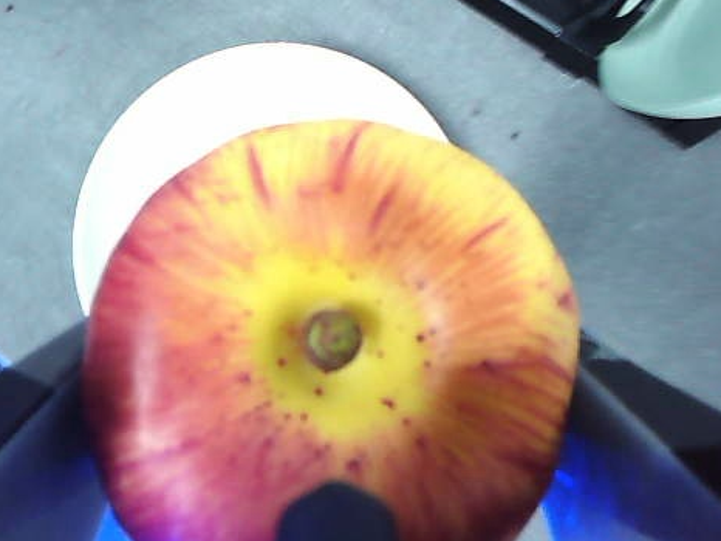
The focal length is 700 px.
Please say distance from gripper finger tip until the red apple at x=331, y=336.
1.8 in.
